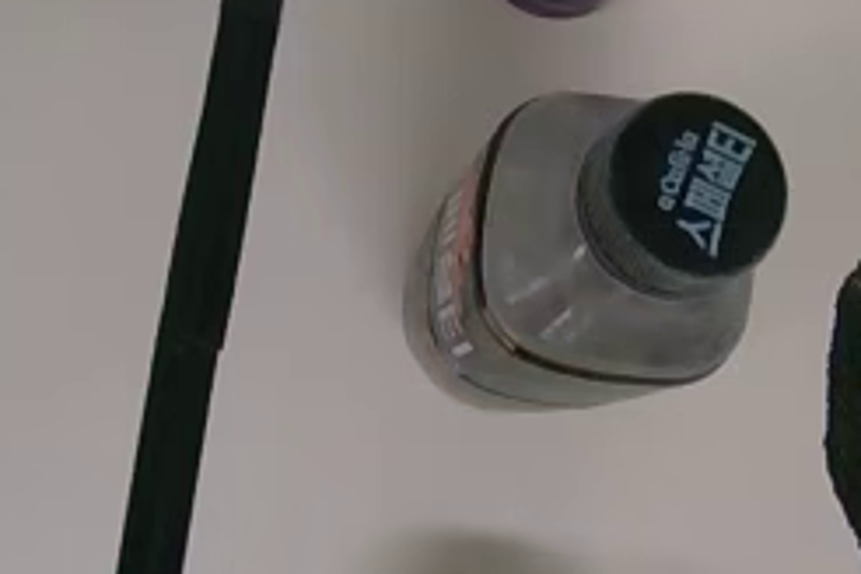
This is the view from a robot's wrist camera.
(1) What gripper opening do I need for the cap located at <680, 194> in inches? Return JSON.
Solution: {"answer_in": 1.6}
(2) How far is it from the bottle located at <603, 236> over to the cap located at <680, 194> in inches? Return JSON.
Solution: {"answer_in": 0.7}
